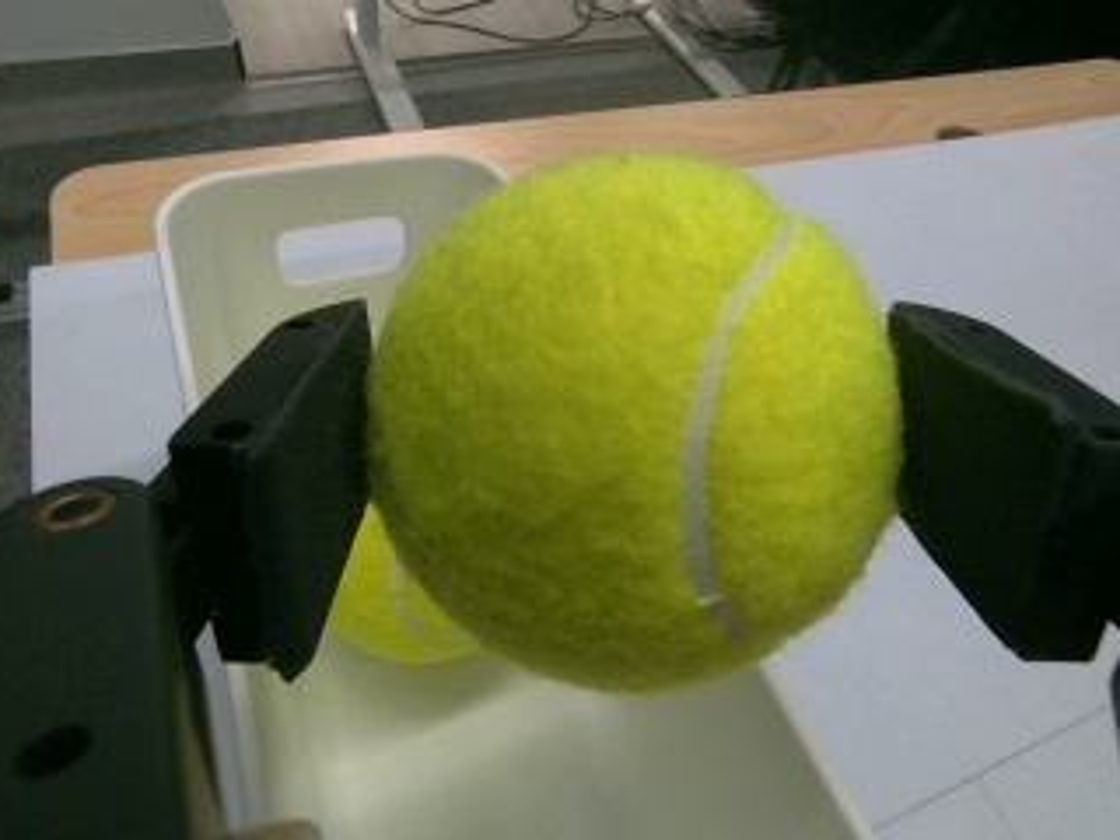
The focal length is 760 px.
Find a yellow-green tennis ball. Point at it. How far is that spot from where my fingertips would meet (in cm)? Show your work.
Where the fingertips would meet: at (611, 387), depth ≈ 10.8 cm
Yellow-green tennis ball: at (631, 411), depth ≈ 8.0 cm
Ahead = object depth − fingertip depth = 8.0 − 10.8 = -2.8 cm
Right of the fingertips ≈ 0.1 cm
Down from the fingertips ≈ 0.4 cm
Straight-line distance = √(ahead² + right² + down²) = √((-2.8)² + 0.1² + 0.4²) = 2.8 cm
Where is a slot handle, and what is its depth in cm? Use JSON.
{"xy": [341, 250], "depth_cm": 33.8}
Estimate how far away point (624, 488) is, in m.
0.081
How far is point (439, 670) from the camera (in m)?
0.233
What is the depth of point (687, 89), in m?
1.899
